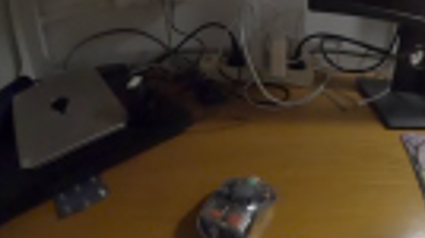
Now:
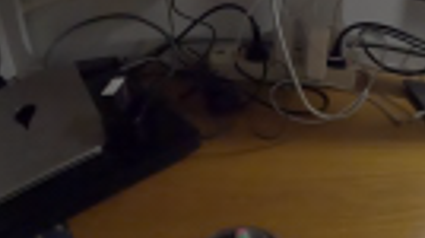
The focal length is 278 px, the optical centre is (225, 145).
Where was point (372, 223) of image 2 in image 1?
[312, 170]
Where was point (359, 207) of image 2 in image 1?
[303, 161]
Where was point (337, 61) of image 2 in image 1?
[295, 64]
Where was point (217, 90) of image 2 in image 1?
[205, 88]
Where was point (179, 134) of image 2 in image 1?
[178, 116]
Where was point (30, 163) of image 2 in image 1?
[71, 135]
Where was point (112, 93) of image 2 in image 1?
[134, 87]
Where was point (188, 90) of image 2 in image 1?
[183, 89]
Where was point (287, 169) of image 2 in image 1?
[253, 138]
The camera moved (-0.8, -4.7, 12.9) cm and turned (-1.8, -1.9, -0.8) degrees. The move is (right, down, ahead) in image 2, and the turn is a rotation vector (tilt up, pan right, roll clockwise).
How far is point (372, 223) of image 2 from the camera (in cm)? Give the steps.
Same point in image 1: (312, 170)
Lens distortion: too large to triangulate
Depth by eye ≈ 21.9 cm
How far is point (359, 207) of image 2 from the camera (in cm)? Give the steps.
Same point in image 1: (303, 161)
Lens distortion: too large to triangulate
Depth by eye ≈ 23.4 cm
